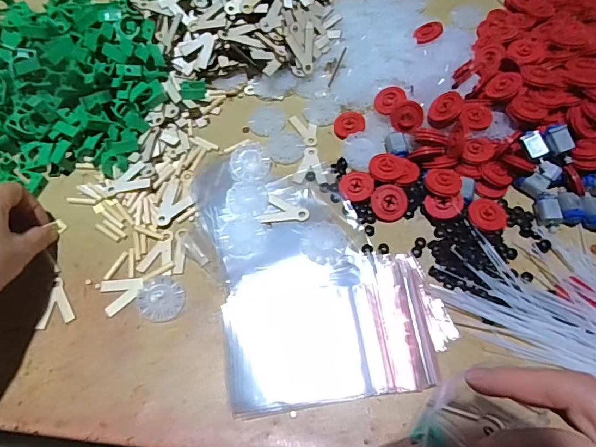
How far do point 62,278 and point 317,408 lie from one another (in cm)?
24.7

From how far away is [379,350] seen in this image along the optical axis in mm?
325

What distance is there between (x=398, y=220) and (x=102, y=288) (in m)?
0.271

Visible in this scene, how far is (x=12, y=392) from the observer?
1.062ft

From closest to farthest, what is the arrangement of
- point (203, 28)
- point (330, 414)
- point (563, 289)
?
point (330, 414) < point (563, 289) < point (203, 28)

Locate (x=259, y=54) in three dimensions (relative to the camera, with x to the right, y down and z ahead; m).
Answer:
(-0.041, -0.180, 0.447)

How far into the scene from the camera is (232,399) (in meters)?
0.317

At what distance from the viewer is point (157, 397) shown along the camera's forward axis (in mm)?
322

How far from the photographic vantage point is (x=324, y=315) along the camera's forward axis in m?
0.337

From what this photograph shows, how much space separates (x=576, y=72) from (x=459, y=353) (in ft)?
0.958

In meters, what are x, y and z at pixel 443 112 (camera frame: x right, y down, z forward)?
(0.138, -0.105, 0.400)

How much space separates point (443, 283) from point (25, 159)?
16.71 inches

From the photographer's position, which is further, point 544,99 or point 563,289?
point 544,99

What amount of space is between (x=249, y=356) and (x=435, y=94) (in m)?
0.301

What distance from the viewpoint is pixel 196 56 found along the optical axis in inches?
17.99

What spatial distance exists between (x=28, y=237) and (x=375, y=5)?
17.73 inches

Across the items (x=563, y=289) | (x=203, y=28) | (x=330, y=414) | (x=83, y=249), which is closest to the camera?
(x=330, y=414)

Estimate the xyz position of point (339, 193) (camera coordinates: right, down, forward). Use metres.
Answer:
(0.040, -0.028, 0.401)

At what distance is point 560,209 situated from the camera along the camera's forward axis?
0.370 metres

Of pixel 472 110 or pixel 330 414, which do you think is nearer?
pixel 330 414

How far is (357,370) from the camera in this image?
1.035 ft

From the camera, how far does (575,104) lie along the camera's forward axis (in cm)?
39.4

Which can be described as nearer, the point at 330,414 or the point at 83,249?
the point at 330,414
